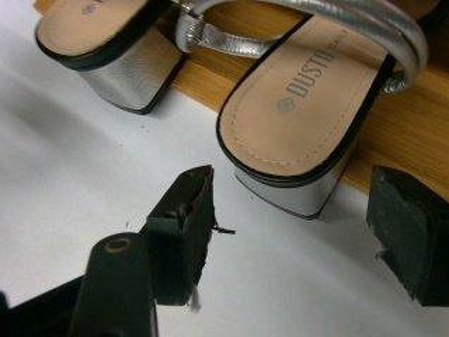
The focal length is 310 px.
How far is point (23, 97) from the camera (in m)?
0.230
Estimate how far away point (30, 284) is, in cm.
18.5
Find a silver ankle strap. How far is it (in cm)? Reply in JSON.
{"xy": [373, 17], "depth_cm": 11.4}
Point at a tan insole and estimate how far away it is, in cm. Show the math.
Position in the image: (291, 108)
Edge pixels: (257, 69), (347, 129)
Span in pixels = √((347 − 257)² + (129 − 69)²) = 108 px
Physical span ≈ 4.5 cm
Depth = focal length × physical span / span in pixels = 310 × 4.5 / 108 = 12.9 cm
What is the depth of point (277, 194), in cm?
14.7
